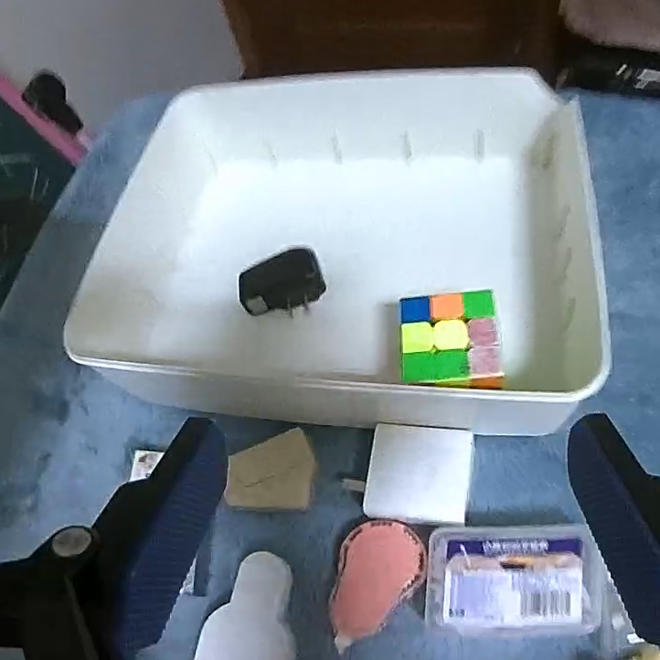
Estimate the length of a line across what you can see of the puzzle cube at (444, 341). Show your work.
Actual size ≈ 5.2 cm
Edges: (400, 345), (498, 338)
Apparent size = √((498 − 400)² + (345 − 338)²) = 98 px
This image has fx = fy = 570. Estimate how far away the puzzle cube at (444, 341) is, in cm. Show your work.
Distance from the camera = focal length × actual size ÷ apparent size = 570 × 5.2 ÷ 98 = 30.2 cm
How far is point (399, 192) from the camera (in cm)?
43.5
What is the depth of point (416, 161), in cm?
45.0
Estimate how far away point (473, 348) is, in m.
0.295
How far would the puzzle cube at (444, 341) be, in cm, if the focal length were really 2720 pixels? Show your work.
Distance from the camera = focal length × actual size ÷ apparent size = 2720 × 5.2 ÷ 98 = 144.3 cm
